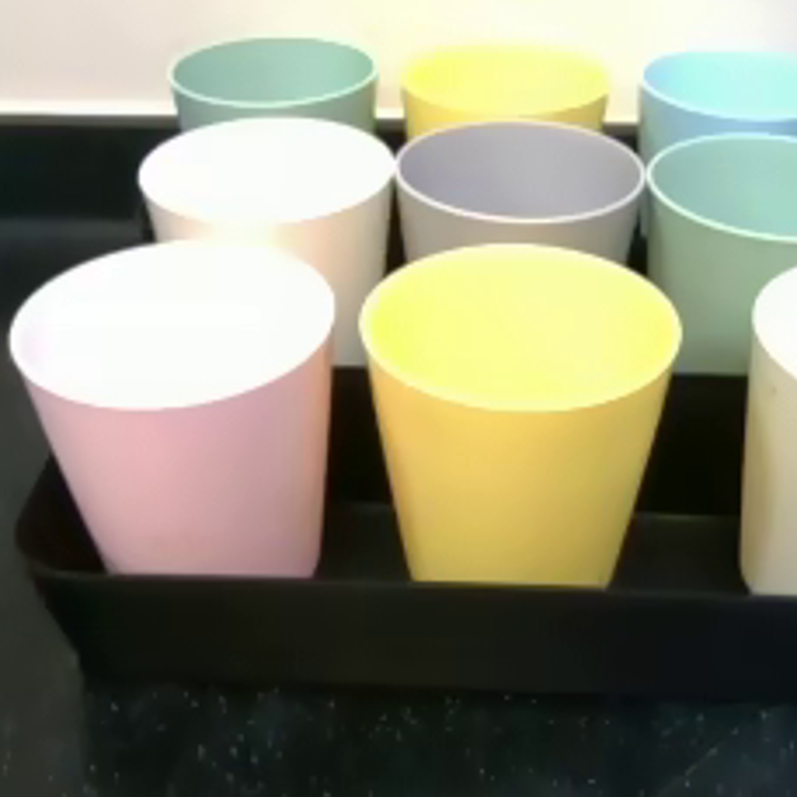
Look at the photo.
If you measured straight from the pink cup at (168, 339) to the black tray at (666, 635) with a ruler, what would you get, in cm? 14.2 cm
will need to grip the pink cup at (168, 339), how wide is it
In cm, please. 6.5 cm
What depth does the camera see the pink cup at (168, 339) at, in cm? 28.2 cm
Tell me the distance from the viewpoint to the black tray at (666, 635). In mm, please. 267 mm
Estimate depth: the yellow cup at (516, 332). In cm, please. 30.2 cm
